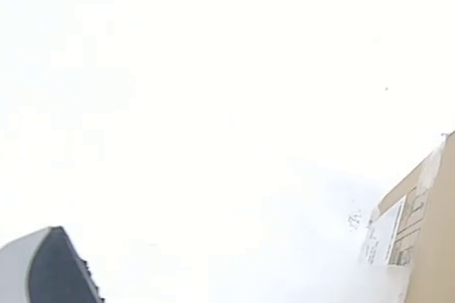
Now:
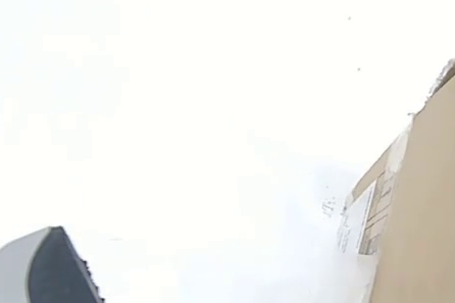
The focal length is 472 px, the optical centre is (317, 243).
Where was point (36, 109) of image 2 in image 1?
[80, 118]
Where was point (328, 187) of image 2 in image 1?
[354, 201]
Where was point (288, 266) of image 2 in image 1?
[315, 275]
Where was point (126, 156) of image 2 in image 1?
[164, 165]
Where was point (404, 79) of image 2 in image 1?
[429, 100]
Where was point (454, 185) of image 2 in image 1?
out of view
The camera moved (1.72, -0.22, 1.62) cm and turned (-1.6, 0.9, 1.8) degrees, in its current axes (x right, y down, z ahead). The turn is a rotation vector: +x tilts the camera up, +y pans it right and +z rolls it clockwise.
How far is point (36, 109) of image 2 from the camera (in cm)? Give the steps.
Same point in image 1: (80, 118)
Lens distortion: too large to triangulate
Depth by eye ≈ 38.7 cm
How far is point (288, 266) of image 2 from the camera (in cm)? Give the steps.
Same point in image 1: (315, 275)
Lens distortion: small
Corrected for the turn = (315, 275) rotated by (1.6, -0.9, -1.8) degrees = (308, 262)
Parallax in x = 308 - 288 = 20 px
Pixels from centre = 308 - 317 = -9 px
Depth = (focal length × move right - pixels from centre × move ahead) / parallax = (472 × 1.72 - (-9) × 1.62) / 20 = (811.84 - (-14.58)) / 20 = 826.42 / 20 = 41.3 cm
